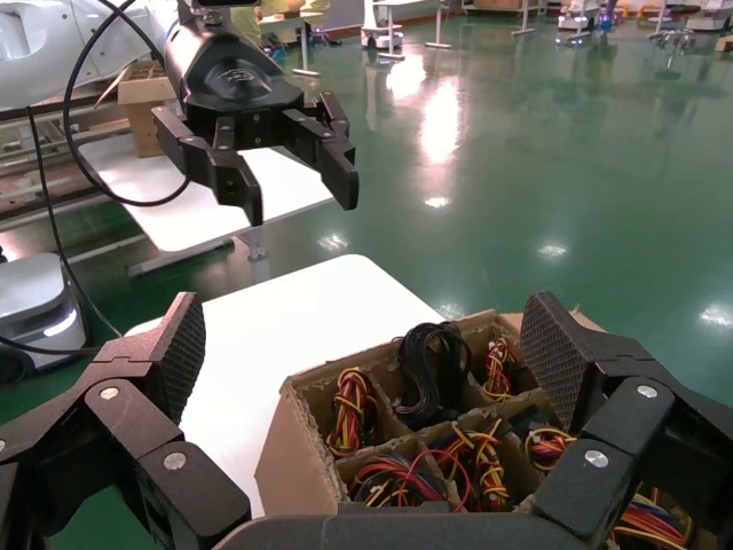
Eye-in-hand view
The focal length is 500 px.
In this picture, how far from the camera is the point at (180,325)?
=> Around 4.9 in.
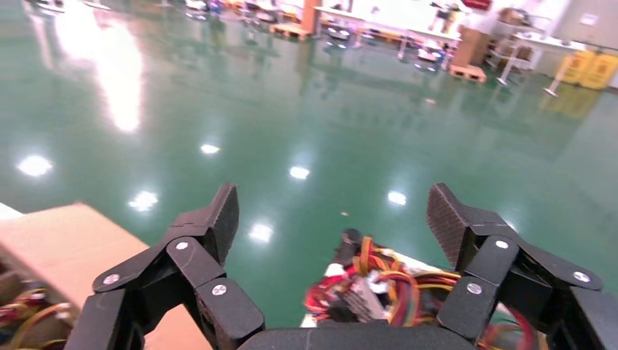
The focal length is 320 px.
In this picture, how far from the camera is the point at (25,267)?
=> Around 15.0 in.
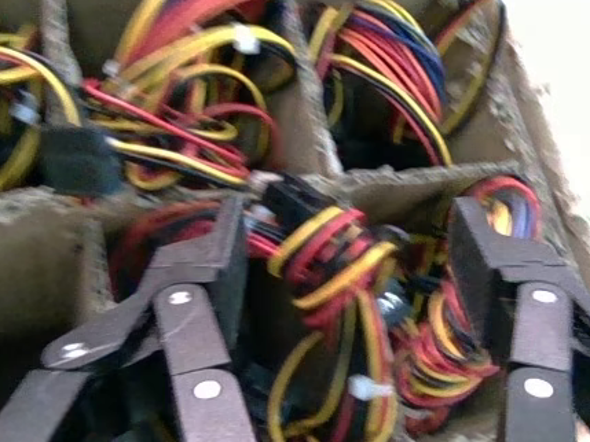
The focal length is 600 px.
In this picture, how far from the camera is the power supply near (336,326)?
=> Around 5.9 in.
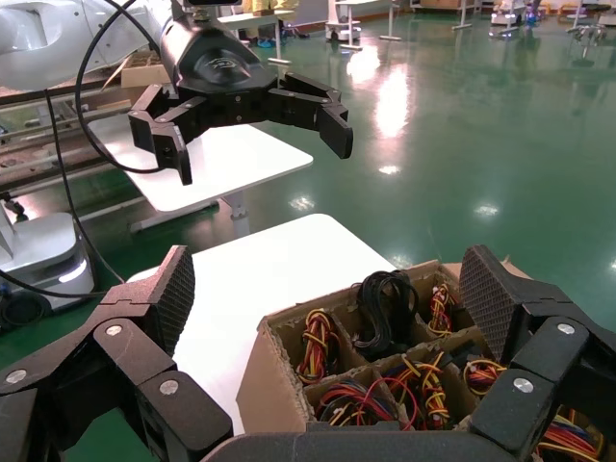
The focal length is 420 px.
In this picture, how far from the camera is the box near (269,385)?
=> Around 17.2 in.
